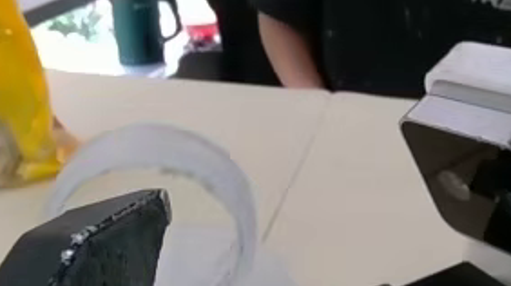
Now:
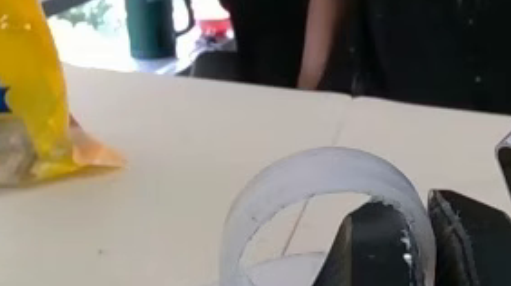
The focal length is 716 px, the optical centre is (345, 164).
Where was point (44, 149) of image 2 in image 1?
[29, 150]
